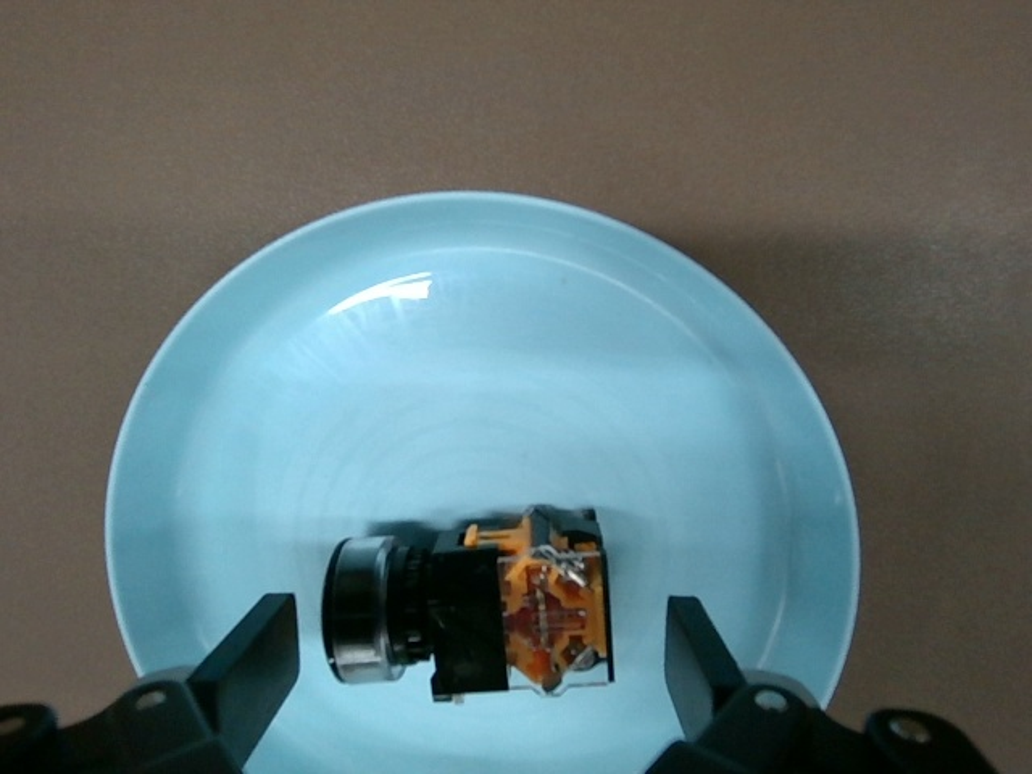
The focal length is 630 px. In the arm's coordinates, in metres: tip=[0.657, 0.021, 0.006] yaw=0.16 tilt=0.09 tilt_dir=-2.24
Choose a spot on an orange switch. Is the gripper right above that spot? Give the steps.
Orange switch: at (492, 610)
Where the gripper would land: (481, 630)
Offset right in the picture ≈ 0.006 m
Offset up in the picture ≈ 0.016 m
Picture right, in the arm's axes = (cos(yaw), sin(yaw)) = (cos(0.16), sin(0.16)) = (0.987, 0.159)
Picture up, in the arm's axes = (-sin(yaw), cos(yaw)) = (-0.159, 0.987)
Move = offset right × picture right + offset up × picture up = 0.006 × (0.987, 0.159) + 0.016 × (-0.159, 0.987) = (0.003, 0.017) m
Goal = tip + move = (0.657, 0.021) + (0.003, 0.017) = (0.660, 0.038) m
Length of the move = √(0.003² + 0.017²) = 0.017 m
Lined up (within 0.02 m)? 0.017 < 0.02, so yes
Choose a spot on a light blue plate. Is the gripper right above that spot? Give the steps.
Light blue plate: at (482, 323)
Where the gripper would land: (481, 630)
Offset right in the picture ≈ 0.002 m
Offset up in the picture ≈ 0.081 m
Picture right, in the arm's axes = (cos(yaw), sin(yaw)) = (cos(0.16), sin(0.16)) = (0.987, 0.159)
Picture up, in the arm's axes = (-sin(yaw), cos(yaw)) = (-0.159, 0.987)
Move = offset right × picture right + offset up × picture up = 0.002 × (0.987, 0.159) + 0.081 × (-0.159, 0.987) = (-0.011, 0.080) m
Goal = tip + move = (0.657, 0.021) + (-0.011, 0.080) = (0.646, 0.101) m
Length of the move = √((-0.011)² + 0.080²) = 0.081 m
Lined up (within 0.02 m)? 0.081 ≥ 0.02, so no
